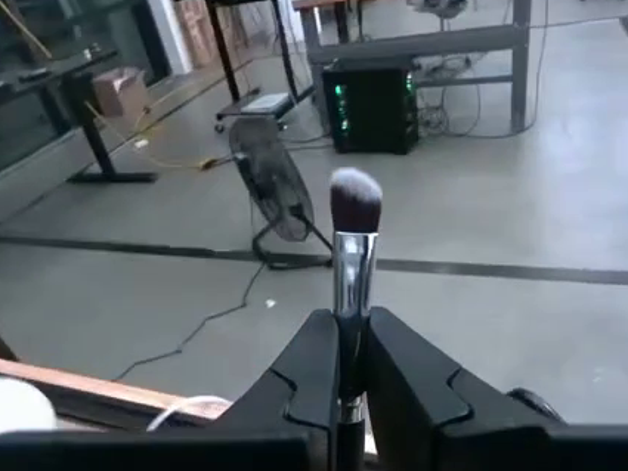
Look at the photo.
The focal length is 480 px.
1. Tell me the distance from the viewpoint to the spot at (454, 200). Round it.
About 218 cm.
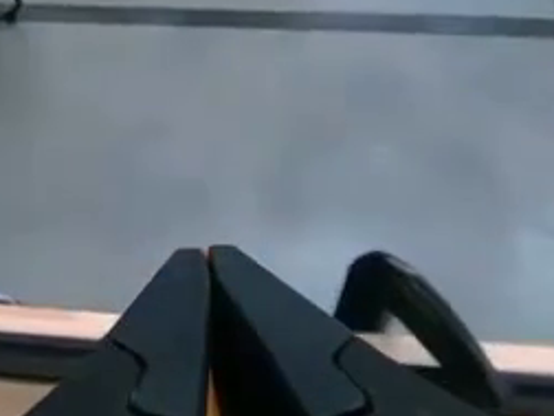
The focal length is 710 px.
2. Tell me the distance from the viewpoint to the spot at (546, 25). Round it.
About 191 cm.
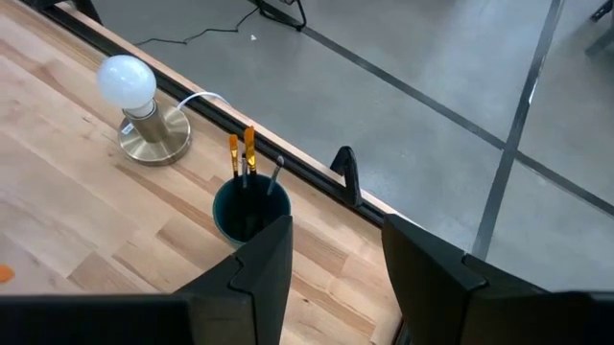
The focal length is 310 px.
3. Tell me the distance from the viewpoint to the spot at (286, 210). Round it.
About 34 cm.
